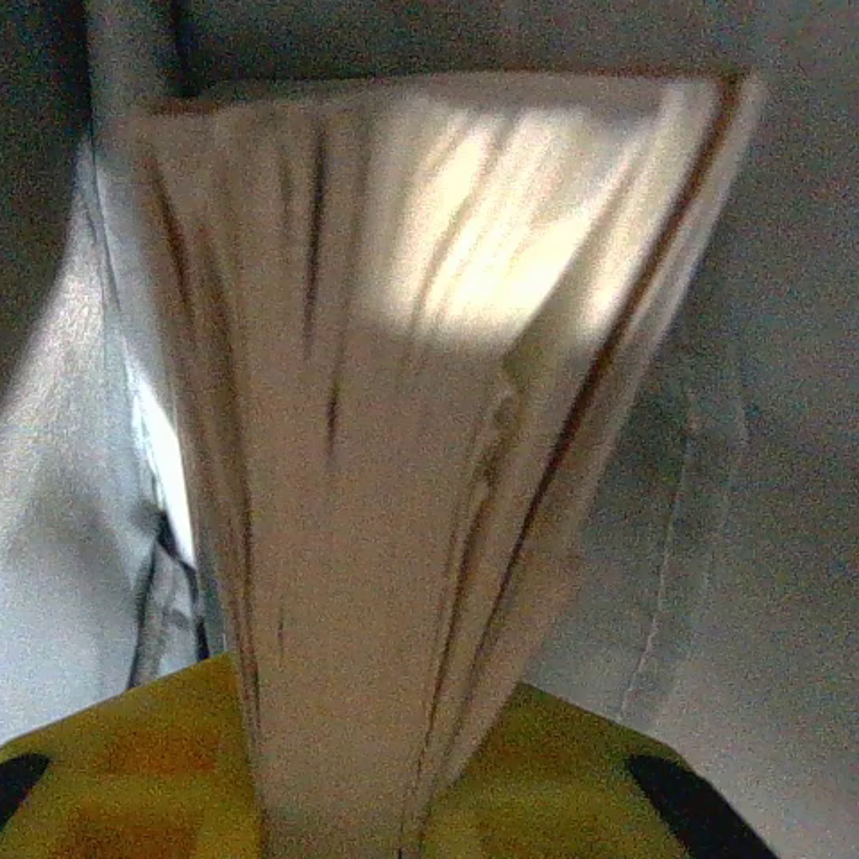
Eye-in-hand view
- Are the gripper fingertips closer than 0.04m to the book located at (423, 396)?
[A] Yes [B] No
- B
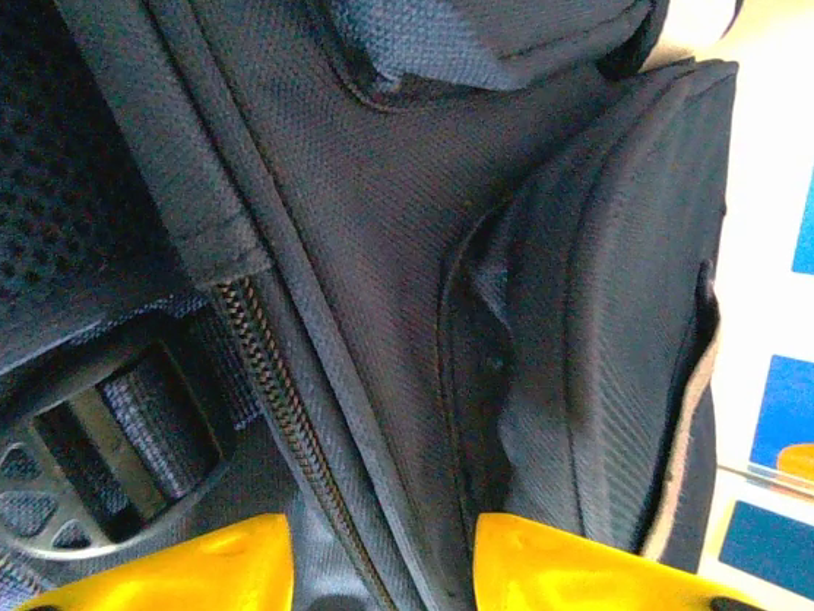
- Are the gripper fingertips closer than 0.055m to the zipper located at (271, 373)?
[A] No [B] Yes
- B
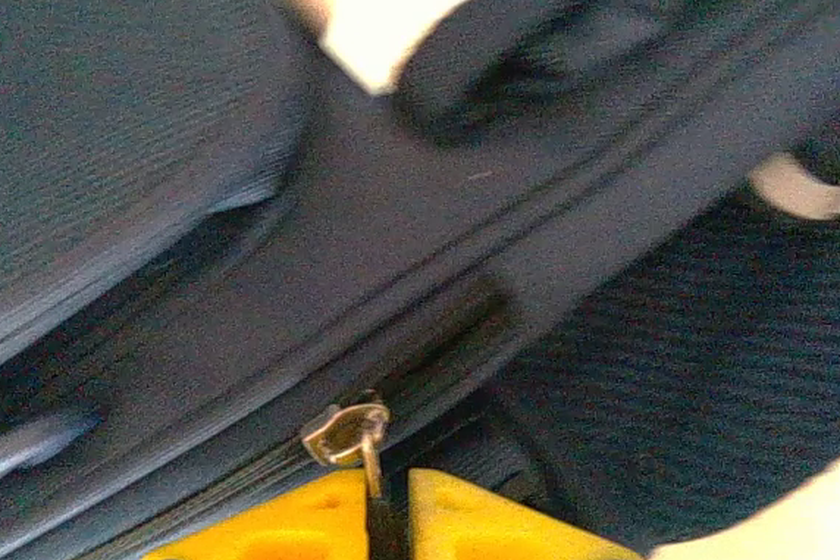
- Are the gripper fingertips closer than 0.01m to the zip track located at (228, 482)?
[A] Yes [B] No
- B
